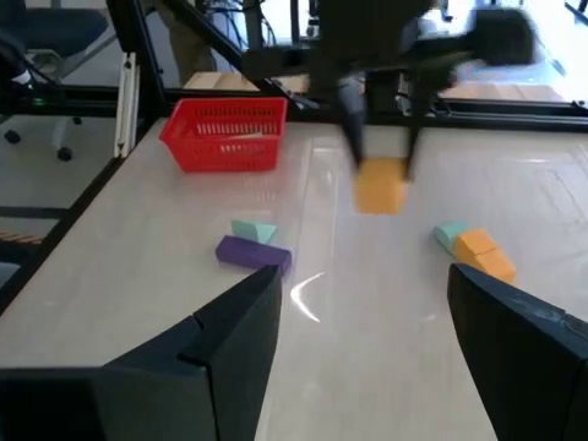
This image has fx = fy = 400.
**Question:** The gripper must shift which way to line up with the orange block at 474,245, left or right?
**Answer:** Right, that's it.

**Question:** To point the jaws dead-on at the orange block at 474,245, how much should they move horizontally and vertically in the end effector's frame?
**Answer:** It's 124 mm right and 108 mm down in the gripper's frame.

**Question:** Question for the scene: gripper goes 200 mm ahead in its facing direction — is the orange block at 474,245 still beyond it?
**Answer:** yep

